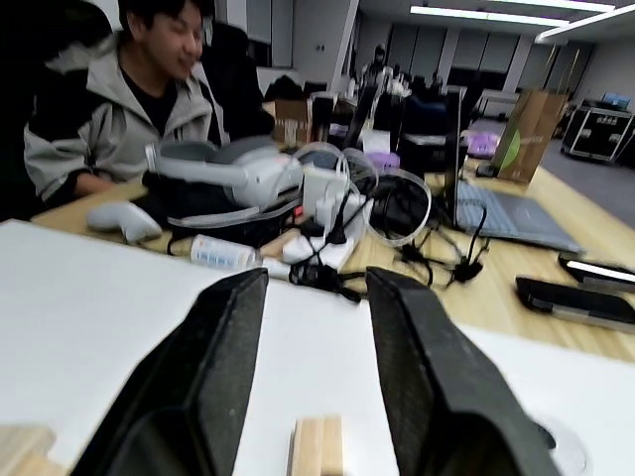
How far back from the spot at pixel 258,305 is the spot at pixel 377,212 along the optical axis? 514 mm.
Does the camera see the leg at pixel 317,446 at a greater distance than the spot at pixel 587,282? No.
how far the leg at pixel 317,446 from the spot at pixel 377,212 461 mm.
